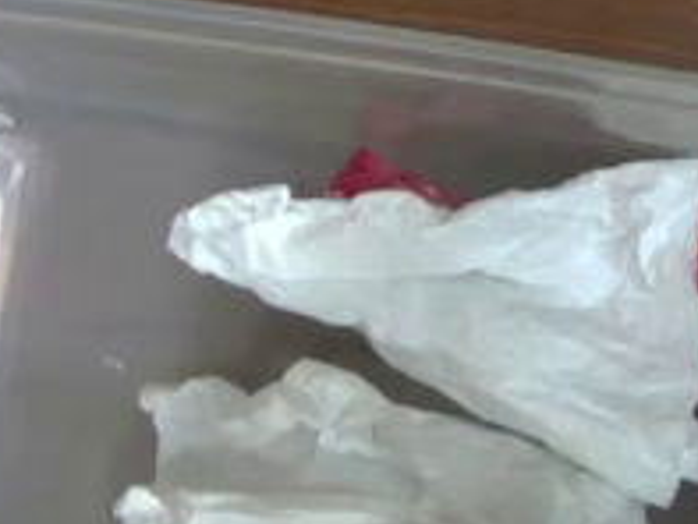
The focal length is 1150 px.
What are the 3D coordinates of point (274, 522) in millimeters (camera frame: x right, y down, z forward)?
(-19, 74, 343)

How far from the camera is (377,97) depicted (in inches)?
12.47

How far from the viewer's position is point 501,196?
1.051 feet

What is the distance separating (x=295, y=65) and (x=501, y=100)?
0.053 meters

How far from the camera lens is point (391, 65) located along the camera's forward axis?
29.1cm

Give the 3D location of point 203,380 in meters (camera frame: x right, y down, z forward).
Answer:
(-0.040, 0.035, 0.359)

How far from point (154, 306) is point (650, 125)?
183mm

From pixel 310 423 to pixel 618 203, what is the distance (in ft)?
0.360

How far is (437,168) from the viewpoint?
14.11 inches

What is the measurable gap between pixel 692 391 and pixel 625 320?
27mm

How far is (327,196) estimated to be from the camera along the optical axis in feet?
1.143

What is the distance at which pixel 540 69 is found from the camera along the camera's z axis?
0.918 feet

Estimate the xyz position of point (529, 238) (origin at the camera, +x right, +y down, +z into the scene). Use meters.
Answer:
(0.050, -0.006, 0.316)

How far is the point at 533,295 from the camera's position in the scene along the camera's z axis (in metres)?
0.317

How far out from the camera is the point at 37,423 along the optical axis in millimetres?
407

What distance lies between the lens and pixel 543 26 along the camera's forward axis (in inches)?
14.68

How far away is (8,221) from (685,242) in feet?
0.748
